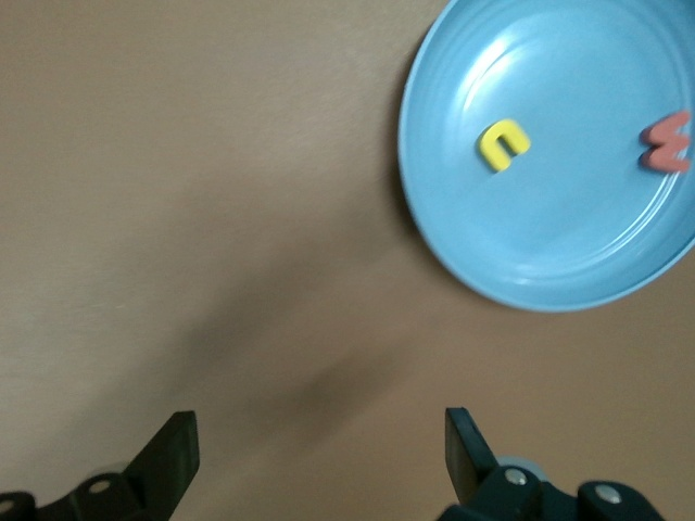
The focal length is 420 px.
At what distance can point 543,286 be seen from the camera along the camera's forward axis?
25.5 cm

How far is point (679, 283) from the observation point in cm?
27.9

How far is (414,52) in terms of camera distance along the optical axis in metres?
0.23

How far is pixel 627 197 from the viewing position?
0.26 metres

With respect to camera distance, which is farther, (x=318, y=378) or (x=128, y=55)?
(x=318, y=378)

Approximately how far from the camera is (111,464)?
0.27 m

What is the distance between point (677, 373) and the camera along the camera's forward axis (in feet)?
0.97

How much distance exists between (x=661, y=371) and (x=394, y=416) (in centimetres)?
19.3

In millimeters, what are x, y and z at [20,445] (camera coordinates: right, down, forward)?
(-208, 116, 264)

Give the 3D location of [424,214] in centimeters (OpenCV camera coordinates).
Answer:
(4.1, -2.6, 23.1)

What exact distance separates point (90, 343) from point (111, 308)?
0.03 m

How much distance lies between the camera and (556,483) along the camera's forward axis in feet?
1.01

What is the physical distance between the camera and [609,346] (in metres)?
0.29

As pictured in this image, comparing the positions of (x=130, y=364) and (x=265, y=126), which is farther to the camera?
(x=130, y=364)

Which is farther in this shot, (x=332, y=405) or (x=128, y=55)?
(x=332, y=405)

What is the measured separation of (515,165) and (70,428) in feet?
1.05

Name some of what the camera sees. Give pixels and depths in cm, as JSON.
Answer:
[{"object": "sky blue plate", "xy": [565, 238], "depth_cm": 25.7}]

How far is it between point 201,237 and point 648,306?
29.4 cm
